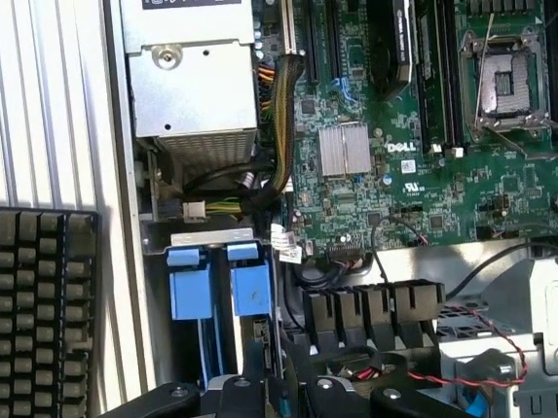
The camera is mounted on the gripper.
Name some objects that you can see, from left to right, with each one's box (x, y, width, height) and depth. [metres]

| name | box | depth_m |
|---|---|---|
| silver power supply | [121, 0, 136, 178] | 0.197 |
| blue plastic drive bracket | [167, 248, 46, 72] | 0.210 |
| blue plastic drive bracket | [227, 243, 46, 74] | 0.211 |
| silver heatsink | [318, 123, 54, 54] | 0.341 |

